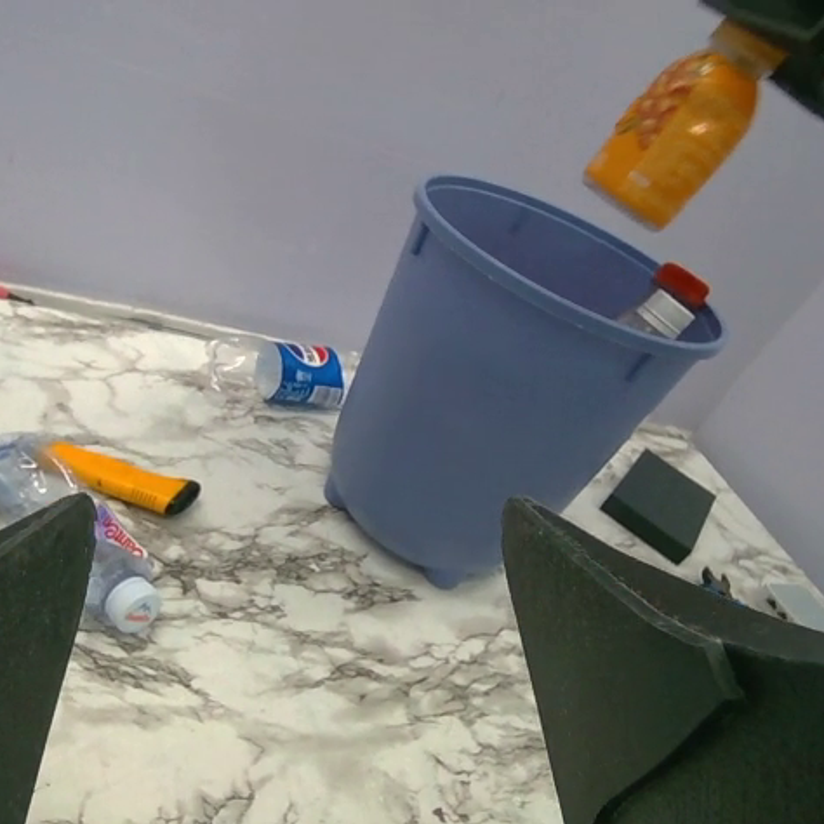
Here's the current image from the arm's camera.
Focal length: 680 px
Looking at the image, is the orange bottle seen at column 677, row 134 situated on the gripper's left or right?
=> right
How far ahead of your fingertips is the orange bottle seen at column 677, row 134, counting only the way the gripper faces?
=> 0.281 m
